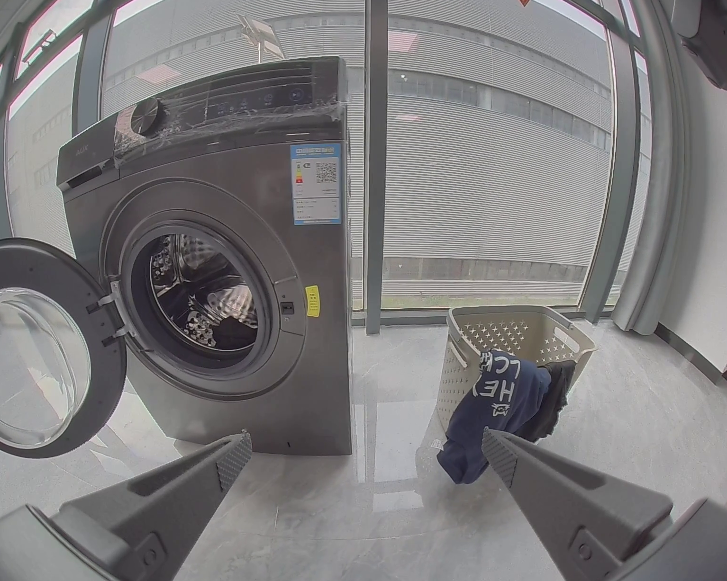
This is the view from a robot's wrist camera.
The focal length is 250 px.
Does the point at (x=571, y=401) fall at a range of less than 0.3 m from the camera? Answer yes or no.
No

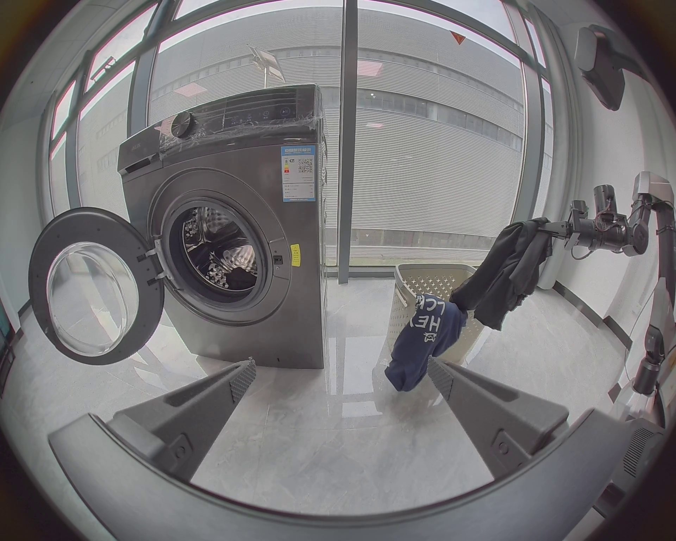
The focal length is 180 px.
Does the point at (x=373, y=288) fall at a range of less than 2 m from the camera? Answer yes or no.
Yes

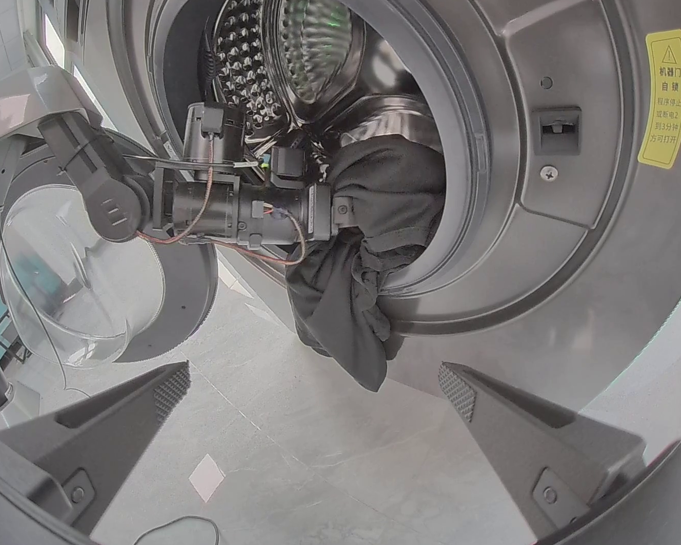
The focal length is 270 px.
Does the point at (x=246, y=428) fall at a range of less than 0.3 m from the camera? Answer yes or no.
No

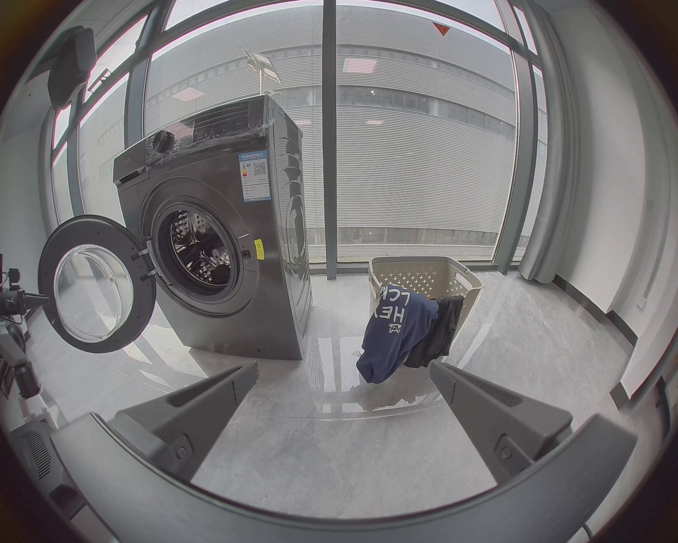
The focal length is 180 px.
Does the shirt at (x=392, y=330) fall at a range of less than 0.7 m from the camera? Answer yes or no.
Yes

